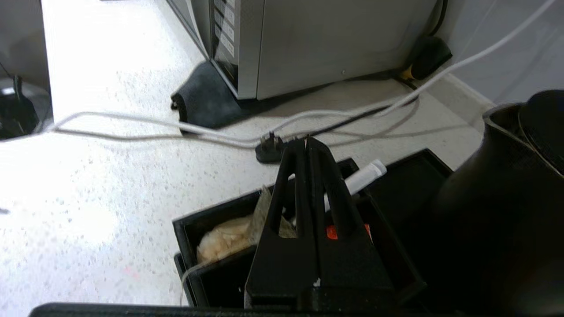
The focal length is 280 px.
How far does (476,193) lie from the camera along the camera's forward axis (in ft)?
0.698

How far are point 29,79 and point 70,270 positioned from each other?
145.0cm

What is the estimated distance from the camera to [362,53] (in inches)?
18.16

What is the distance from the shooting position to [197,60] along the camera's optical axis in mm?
494

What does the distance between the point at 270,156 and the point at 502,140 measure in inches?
9.25

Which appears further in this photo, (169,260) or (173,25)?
(173,25)

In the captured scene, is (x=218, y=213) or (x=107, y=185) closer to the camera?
(x=218, y=213)

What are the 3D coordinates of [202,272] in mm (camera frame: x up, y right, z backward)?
(-74, -54, -183)

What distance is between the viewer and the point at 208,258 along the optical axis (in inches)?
7.89

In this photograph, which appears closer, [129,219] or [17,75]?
[129,219]

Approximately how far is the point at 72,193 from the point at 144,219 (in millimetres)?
86

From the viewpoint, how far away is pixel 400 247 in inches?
9.17

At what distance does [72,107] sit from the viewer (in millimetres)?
377

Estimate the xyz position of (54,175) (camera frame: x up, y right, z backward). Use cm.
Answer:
(-1.8, -25.2, -30.7)

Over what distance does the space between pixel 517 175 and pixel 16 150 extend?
0.478 meters

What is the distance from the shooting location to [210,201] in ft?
1.028

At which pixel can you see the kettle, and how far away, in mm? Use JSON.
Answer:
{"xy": [493, 211], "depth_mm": 200}

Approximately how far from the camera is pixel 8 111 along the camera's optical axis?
1167 millimetres

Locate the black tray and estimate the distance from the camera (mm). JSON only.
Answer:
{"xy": [398, 182], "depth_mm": 371}
